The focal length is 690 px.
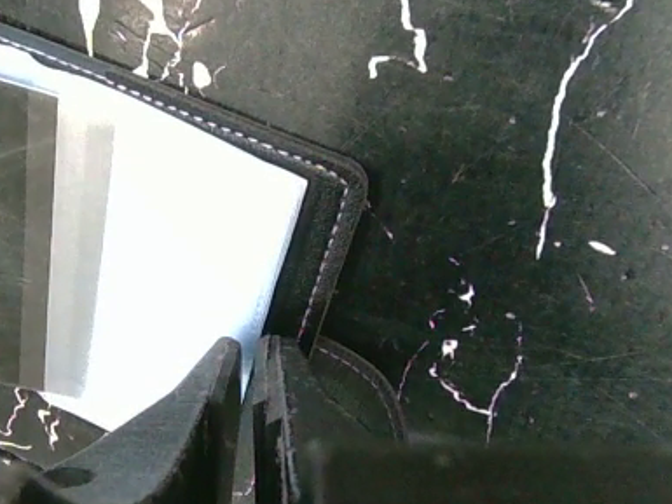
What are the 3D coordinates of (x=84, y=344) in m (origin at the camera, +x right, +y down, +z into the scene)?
(-0.065, 0.024, 0.173)

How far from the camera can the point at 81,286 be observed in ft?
0.535

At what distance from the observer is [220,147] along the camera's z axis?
135 millimetres

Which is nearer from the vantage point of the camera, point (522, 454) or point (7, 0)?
point (522, 454)

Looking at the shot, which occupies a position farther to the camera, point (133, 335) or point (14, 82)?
point (133, 335)

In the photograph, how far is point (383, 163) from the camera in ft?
0.418

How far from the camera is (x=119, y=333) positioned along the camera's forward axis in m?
0.167

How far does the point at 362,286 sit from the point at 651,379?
2.22 inches

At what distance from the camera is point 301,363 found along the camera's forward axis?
4.84 inches

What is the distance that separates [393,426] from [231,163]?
6.8 centimetres

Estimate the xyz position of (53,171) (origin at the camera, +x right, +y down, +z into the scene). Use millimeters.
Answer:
(-63, -18, 149)

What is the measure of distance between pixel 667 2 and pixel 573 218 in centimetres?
3.6

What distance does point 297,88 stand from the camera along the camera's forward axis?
0.127 metres

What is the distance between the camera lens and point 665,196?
11.4 centimetres

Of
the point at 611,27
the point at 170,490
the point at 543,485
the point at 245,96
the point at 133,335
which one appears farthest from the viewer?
the point at 133,335

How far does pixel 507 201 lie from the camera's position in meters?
0.123

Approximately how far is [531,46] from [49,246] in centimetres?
11.4
